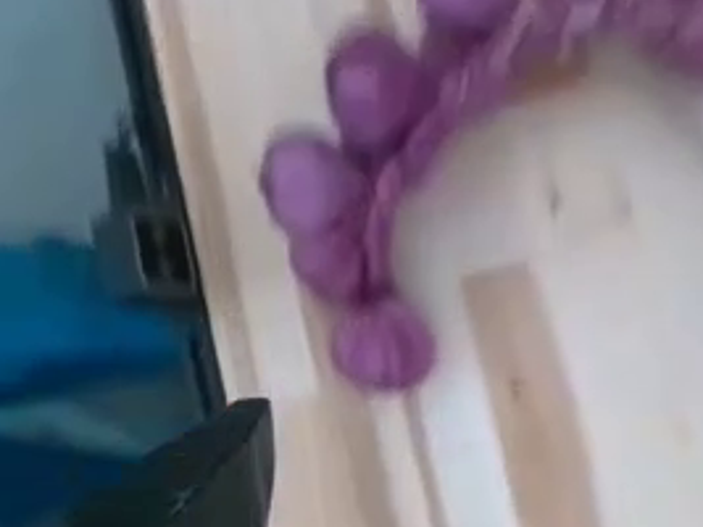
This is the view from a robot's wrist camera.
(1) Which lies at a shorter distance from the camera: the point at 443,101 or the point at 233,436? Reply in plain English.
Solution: The point at 233,436 sits closer.
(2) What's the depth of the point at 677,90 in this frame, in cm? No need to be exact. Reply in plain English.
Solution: I'd say 40 centimetres.
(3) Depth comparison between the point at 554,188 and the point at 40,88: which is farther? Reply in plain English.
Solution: Farther: the point at 40,88
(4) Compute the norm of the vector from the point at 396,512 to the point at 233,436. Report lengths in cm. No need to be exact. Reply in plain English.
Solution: It's about 36 centimetres.
